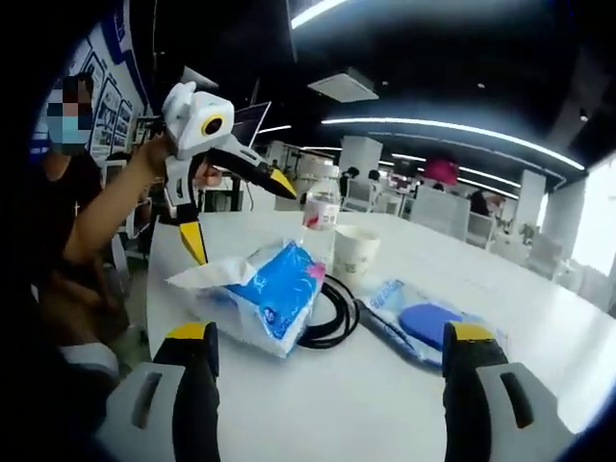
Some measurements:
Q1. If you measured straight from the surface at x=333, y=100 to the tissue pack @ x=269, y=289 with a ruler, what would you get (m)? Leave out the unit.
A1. 4.548

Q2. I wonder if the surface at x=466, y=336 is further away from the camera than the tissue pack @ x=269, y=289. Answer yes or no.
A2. No.

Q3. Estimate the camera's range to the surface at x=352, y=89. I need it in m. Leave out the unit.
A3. 2.846

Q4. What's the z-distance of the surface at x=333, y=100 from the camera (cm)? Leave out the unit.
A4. 368.0

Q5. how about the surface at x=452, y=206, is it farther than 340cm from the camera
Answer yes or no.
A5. No.

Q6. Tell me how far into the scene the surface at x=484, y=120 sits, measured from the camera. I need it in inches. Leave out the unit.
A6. 93.4

